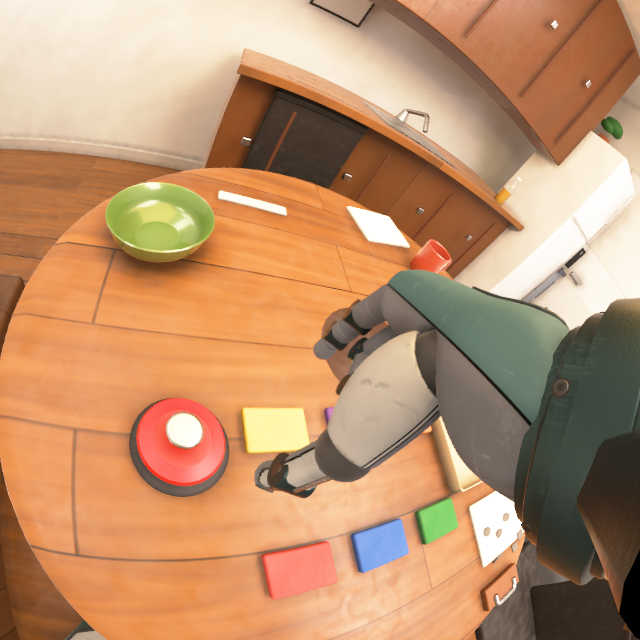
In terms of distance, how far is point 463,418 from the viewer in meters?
0.063

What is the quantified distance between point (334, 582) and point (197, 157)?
2.238 m

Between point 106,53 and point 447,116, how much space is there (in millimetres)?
2339

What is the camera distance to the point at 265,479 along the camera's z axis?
12.8 cm

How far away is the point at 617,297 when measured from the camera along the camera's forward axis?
150.2 centimetres

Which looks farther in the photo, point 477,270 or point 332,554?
point 477,270

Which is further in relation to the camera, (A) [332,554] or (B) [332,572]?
(A) [332,554]

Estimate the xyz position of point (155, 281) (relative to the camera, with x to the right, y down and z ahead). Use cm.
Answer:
(-24.2, -5.7, 40.2)

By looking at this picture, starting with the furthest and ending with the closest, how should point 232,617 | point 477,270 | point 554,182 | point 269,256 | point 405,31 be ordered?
point 477,270 → point 554,182 → point 405,31 → point 269,256 → point 232,617

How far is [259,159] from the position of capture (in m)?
1.147

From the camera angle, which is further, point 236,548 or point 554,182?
point 554,182

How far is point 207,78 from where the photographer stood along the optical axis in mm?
1326

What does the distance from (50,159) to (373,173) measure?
207.7cm

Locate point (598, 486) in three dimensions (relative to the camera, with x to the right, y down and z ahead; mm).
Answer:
(31, 18, 20)

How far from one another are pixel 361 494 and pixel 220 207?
571 millimetres

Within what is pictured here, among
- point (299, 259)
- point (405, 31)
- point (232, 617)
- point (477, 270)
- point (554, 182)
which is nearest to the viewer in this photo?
point (232, 617)

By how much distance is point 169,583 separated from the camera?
0.200 meters

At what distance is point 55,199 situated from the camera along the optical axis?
114.1 cm

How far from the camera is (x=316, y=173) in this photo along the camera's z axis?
4.134 ft

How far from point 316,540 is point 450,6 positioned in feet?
5.529

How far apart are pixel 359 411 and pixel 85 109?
2314 millimetres

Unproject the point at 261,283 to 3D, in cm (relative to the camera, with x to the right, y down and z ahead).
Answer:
(-9.8, -6.1, 50.3)

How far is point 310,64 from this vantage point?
1383 millimetres
